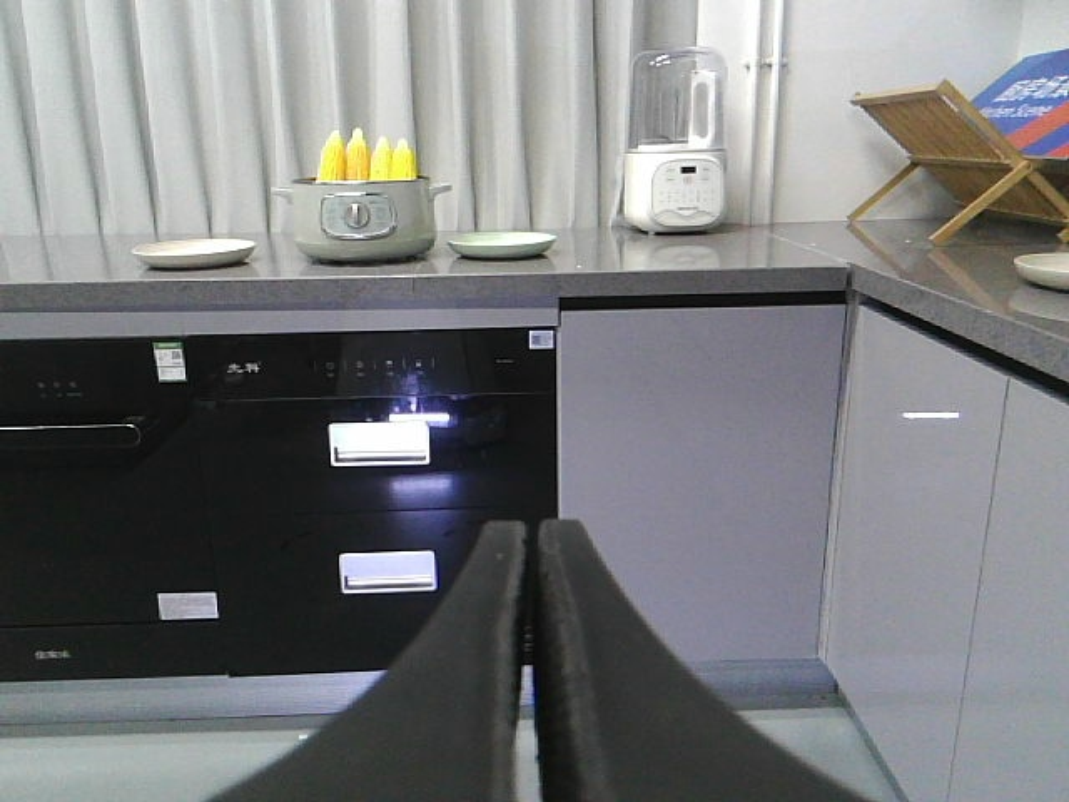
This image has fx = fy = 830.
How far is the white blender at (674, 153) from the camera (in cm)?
164.2
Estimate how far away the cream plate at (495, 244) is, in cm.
146.0
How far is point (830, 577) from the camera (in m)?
1.44
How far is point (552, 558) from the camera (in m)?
0.10
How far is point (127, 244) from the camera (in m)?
1.69
